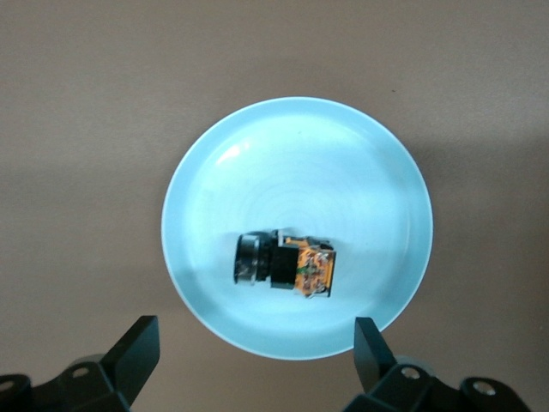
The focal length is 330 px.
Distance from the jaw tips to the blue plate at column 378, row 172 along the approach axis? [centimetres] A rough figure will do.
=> approximately 7 cm
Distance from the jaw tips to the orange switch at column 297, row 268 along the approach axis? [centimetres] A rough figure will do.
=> approximately 6 cm
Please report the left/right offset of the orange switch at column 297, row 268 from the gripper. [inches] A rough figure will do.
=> right 1 in
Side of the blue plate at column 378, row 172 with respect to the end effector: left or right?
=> right
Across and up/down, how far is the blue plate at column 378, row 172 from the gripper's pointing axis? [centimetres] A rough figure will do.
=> right 8 cm; up 8 cm
